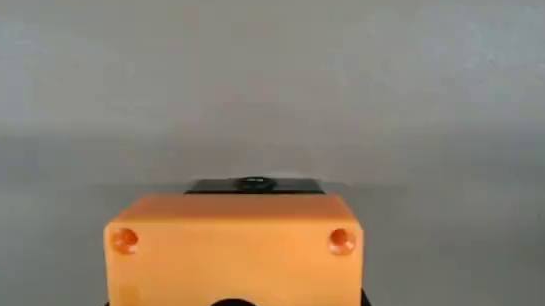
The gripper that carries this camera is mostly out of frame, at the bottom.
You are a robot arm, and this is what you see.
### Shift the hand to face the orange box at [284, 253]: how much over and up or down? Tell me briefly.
Approximately 15 millimeters right and 32 millimeters up.

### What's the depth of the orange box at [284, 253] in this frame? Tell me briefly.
Looks like 114 millimeters.

